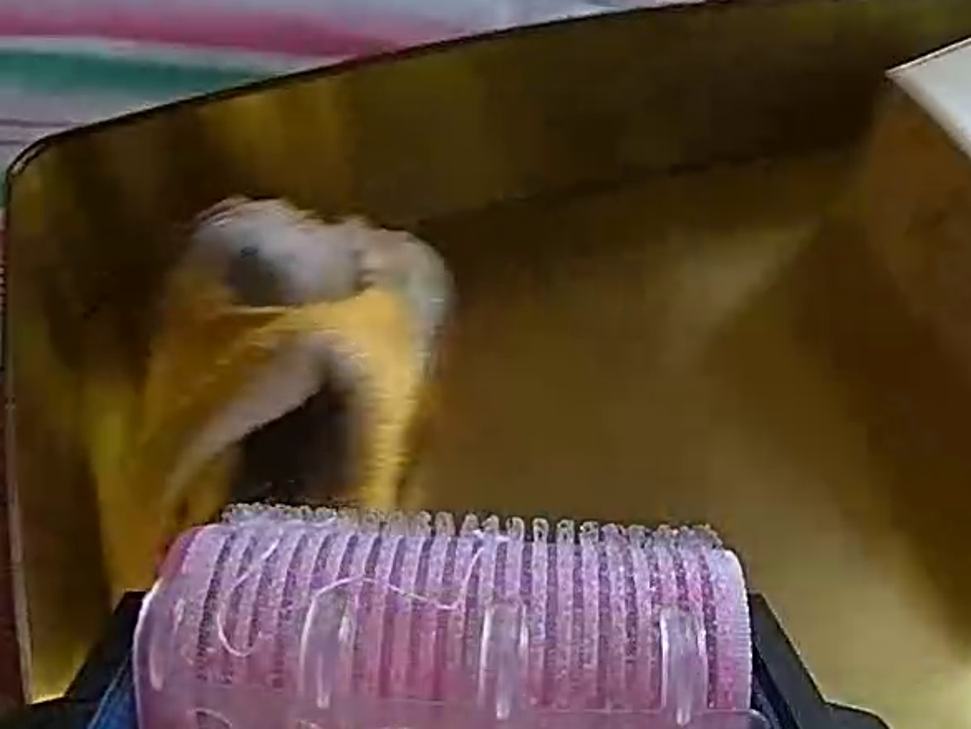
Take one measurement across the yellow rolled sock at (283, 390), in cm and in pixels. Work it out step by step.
Actual size ≈ 4.5 cm
Edges: (148, 359), (416, 421)
Apparent size = √((416 - 148)² + (421 - 359)²) = 275 px
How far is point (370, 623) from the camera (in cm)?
10.0
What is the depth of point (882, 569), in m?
0.191
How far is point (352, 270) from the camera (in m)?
0.166
